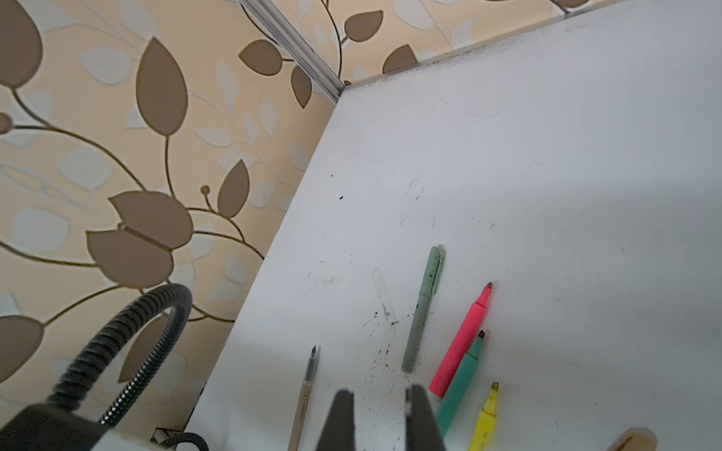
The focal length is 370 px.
Which is closer: point (x=594, y=427), point (x=548, y=39)? point (x=594, y=427)
Please report the distance between the lens and point (x=453, y=187). ~483 millimetres
Can you tell how far point (x=73, y=288) is from the camera? ~569 millimetres
Give me the direct distance from point (x=453, y=187) to point (x=413, y=136). ~139 millimetres
Range to point (x=600, y=284)? ~321 millimetres
Depth of point (x=5, y=131) from the viewer? ~507 millimetres
